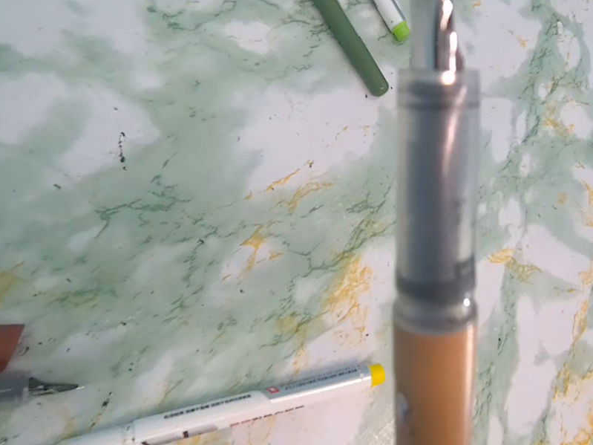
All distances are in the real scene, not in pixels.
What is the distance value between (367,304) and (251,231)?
0.064 metres

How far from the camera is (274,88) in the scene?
0.251 m

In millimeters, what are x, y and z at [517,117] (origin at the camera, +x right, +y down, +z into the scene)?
(146, -66, 303)

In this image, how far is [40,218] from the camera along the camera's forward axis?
21.2 centimetres

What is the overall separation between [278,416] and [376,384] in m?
0.044

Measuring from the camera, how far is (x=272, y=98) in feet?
0.820

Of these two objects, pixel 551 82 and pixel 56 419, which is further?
pixel 551 82

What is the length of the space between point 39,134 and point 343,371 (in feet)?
0.492

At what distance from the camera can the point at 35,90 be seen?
0.723 ft

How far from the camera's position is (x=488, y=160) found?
0.941ft

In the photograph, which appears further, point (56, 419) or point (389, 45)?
point (389, 45)

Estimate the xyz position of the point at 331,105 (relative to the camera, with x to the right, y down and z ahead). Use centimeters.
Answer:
(2.0, -5.7, 25.9)

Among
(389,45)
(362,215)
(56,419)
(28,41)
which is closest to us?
(56,419)

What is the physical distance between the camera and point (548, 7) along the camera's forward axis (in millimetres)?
338

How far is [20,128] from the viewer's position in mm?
216

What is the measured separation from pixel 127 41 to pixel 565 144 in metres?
0.268

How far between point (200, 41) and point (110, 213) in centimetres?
8.3

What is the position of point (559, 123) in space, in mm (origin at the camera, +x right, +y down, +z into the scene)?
(184, -65, 315)

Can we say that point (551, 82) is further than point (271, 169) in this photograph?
Yes

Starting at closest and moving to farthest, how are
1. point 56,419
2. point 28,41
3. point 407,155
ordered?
point 407,155
point 56,419
point 28,41

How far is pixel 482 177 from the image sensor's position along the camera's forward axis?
0.283m

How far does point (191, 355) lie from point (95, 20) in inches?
5.31

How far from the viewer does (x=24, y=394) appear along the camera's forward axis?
0.192m
